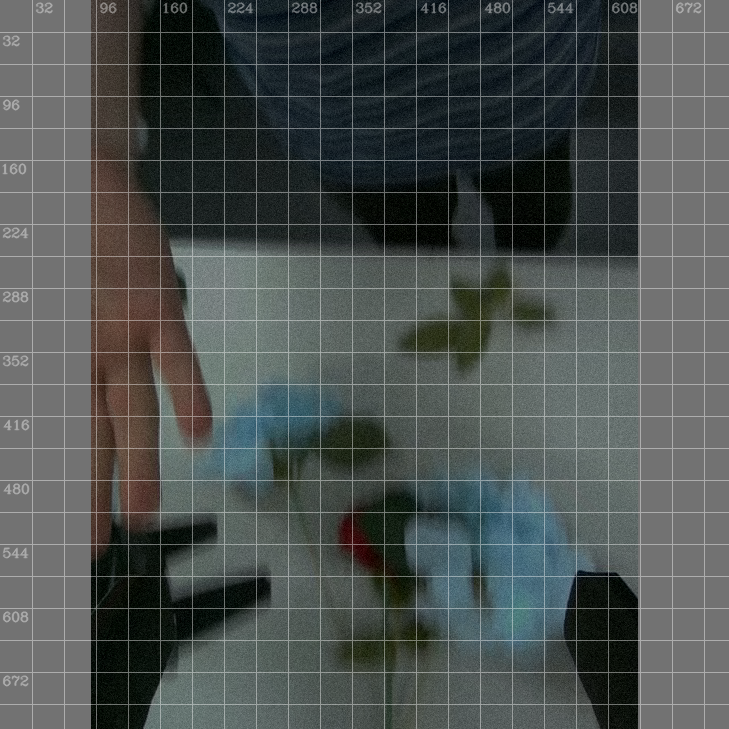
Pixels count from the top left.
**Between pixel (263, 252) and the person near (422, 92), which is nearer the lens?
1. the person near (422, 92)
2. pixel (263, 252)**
1

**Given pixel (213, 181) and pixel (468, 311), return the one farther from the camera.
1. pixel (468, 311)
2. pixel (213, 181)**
2

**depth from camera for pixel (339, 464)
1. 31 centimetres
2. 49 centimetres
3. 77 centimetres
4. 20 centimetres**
2

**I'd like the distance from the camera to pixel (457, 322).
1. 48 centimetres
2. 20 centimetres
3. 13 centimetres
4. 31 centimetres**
1

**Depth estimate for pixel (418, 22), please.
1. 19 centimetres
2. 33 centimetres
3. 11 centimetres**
2

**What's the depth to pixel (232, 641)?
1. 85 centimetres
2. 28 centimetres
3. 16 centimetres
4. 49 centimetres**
4

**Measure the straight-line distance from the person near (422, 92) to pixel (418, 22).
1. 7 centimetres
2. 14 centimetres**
1

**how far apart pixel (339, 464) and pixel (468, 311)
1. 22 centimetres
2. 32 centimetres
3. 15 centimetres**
1

